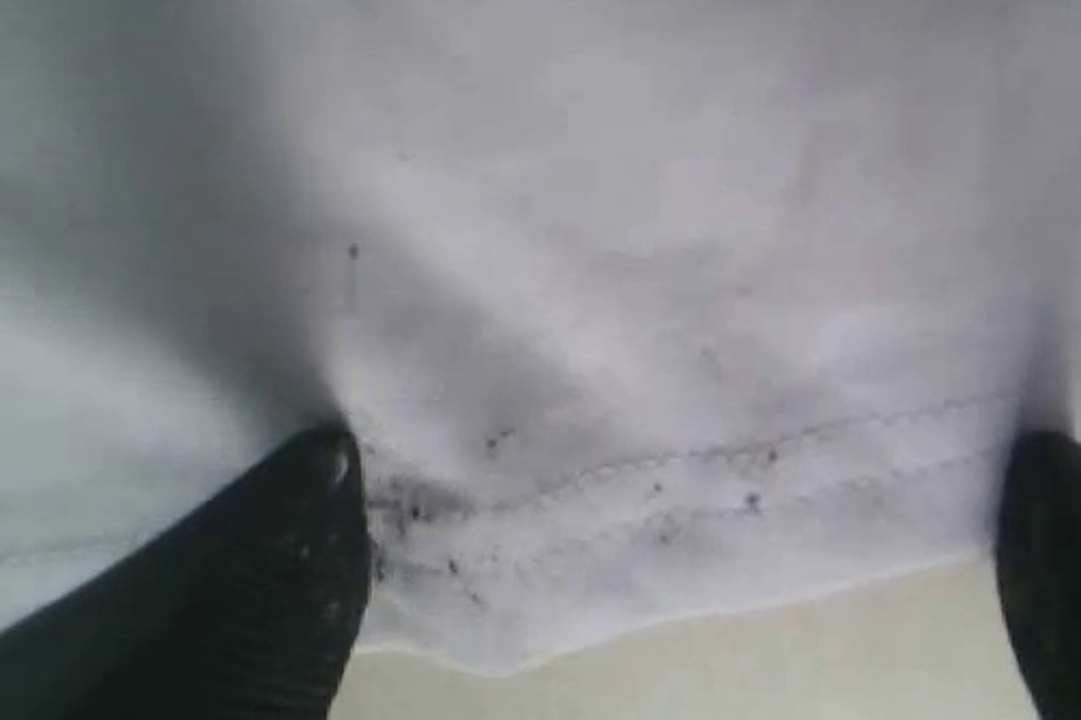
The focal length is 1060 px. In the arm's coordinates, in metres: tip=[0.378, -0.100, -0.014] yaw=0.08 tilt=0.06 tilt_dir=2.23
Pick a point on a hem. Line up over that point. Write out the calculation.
Hem: at (721, 484)
Spot straight below the gripper: (679, 497)
Error right in the image ~ 0.005 m
Error up in the image ~ 0.002 m
Image right, in the arm's axes = (cos(yaw), sin(yaw)) = (cos(0.08), sin(0.08)) = (0.997, 0.080)
Image up, in the arm's axes = (-sin(yaw), cos(yaw)) = (-0.080, 0.997)
Move = error right * image right + error up * image up = 0.005 * (0.997, 0.080) + 0.002 * (-0.080, 0.997) = (0.005, 0.002) m
Target = tip + move = (0.378, -0.100) + (0.005, 0.002) = (0.383, -0.098) m
Distance to move = sqrt(0.005**2 + 0.002**2) = 0.005 m
Already lined up (within 0.02 m)? 0.005 < 0.02, so yes
